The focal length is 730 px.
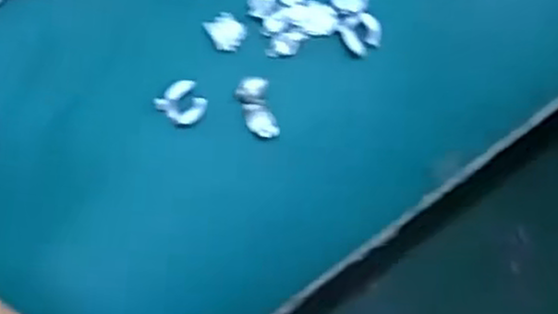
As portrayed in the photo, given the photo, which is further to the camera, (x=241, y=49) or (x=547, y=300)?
(x=547, y=300)

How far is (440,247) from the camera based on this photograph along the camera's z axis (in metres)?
1.044

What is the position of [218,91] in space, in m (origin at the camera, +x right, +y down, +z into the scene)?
(-0.024, -0.026, 0.286)

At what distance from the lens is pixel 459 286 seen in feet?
3.423

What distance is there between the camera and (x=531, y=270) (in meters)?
1.036

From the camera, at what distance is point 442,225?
3.426 feet

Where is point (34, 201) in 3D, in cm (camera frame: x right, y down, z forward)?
(-9.3, 1.7, 27.2)

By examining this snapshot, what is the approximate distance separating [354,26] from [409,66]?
0.091 feet

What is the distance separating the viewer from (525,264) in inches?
40.81

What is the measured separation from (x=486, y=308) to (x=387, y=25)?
2.709 ft

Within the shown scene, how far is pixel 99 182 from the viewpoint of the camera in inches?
10.95

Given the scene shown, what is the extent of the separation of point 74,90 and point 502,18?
0.176 meters

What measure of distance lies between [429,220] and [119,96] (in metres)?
0.817

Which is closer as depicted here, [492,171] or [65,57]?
[65,57]

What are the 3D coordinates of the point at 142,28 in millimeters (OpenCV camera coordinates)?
(-54, -51, 285)

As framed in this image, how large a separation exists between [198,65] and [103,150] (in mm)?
50

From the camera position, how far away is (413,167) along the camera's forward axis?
293 mm

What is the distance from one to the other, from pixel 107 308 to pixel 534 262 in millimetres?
874

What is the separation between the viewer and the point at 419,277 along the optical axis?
3.421 ft

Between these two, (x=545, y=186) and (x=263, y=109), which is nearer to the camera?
(x=263, y=109)

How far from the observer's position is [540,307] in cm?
103.0
